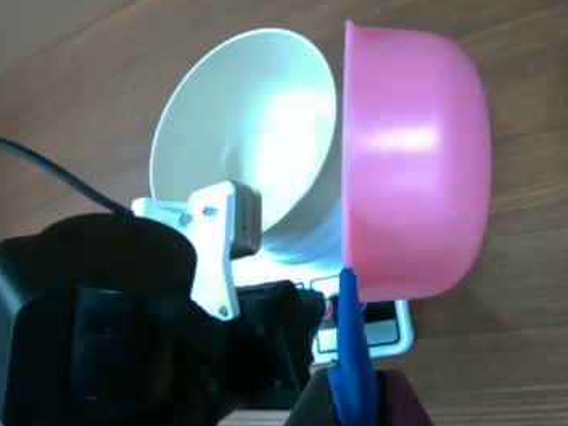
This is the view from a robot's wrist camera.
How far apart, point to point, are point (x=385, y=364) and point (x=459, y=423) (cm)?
6.6
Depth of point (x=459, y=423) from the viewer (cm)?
33.4
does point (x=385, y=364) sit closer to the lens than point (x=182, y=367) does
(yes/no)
no
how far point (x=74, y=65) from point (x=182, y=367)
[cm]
61.2
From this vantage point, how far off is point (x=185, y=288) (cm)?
20.5
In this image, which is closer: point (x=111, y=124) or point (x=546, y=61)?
point (x=546, y=61)
